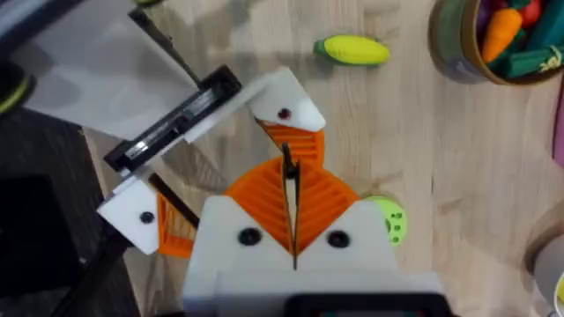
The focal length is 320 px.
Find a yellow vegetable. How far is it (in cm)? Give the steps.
Position in the image: (354, 50)
Edge pixels: (313, 47), (388, 52)
Size in pixels = √((388 − 313)² + (52 − 47)²) = 75 px
True size ≈ 9.1 cm
Distance from the camera = focal length × true size / size in pixels = 320 × 9.1 / 75 = 38.8 cm
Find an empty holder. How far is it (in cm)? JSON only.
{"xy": [550, 271], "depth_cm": 47.6}
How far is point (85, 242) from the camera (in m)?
1.350
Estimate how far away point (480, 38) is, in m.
0.350
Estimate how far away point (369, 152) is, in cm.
44.5
